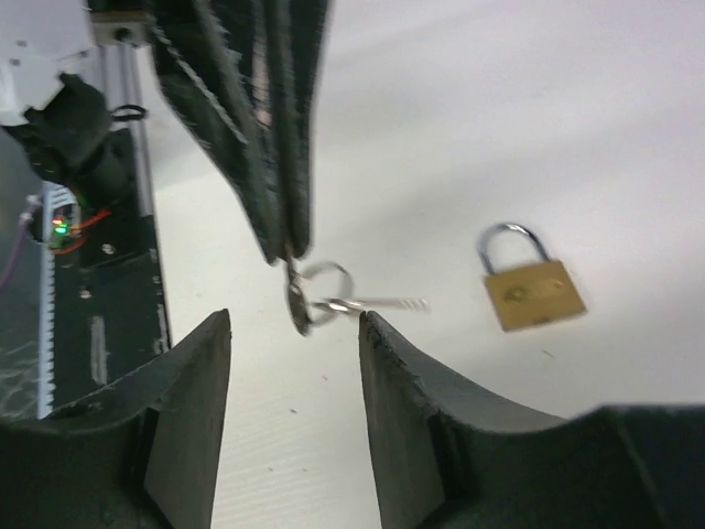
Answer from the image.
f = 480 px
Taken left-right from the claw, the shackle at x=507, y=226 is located 197 millimetres to the right.
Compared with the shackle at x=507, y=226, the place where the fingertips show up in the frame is lower.
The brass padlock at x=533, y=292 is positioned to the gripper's right.
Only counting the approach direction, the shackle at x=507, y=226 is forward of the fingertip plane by 230 millimetres.
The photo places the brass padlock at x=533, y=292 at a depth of 395 millimetres.
